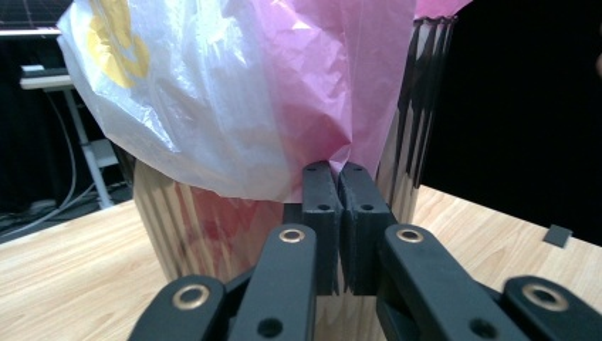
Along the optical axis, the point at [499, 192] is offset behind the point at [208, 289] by 85.4 centimetres.
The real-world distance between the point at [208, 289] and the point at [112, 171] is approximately 213.5 centimetres.
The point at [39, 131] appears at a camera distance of 156.1 centimetres.
